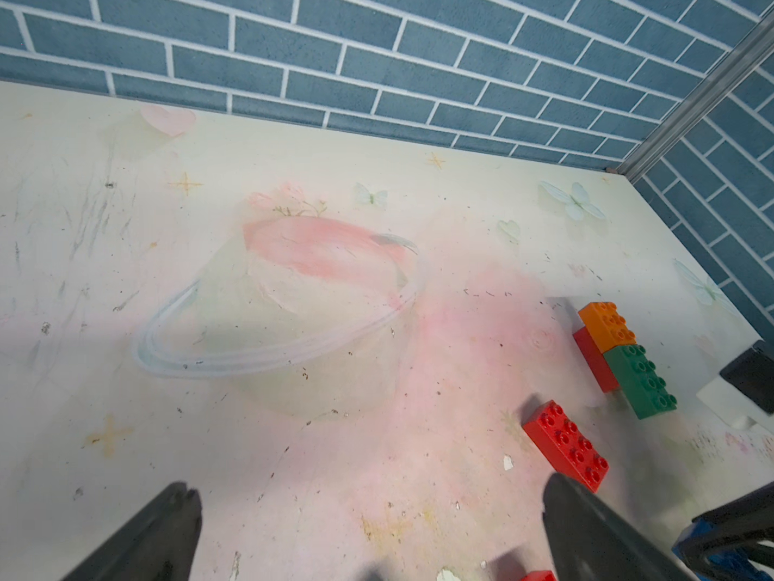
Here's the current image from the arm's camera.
Prompt: After a vertical cut through the gripper's center, which piece, left or right, should I keep to hold on to the orange brick at column 601, row 318?
A) right
B) left
Response: A

Prompt: Which side should I shove the orange brick at column 601, row 318 from, left or right, so it slides out of the frame across the more distant side edge?
A) left
B) right
Response: B

